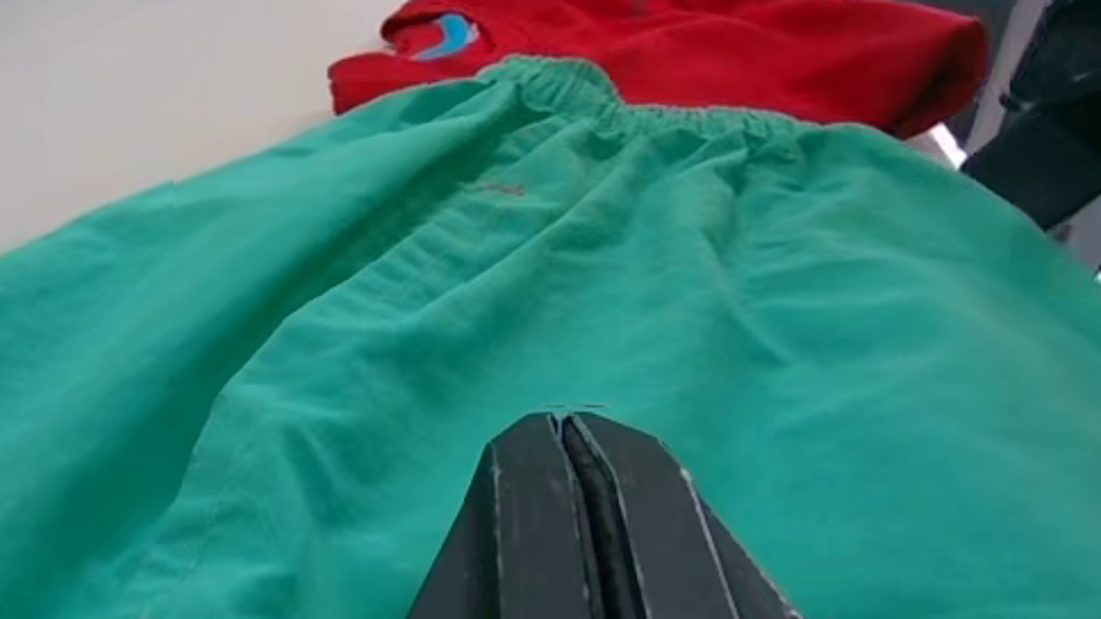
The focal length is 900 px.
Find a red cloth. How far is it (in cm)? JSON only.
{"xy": [688, 28], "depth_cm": 36.6}
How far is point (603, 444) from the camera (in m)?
0.081
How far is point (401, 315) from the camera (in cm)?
16.6
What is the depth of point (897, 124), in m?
0.325
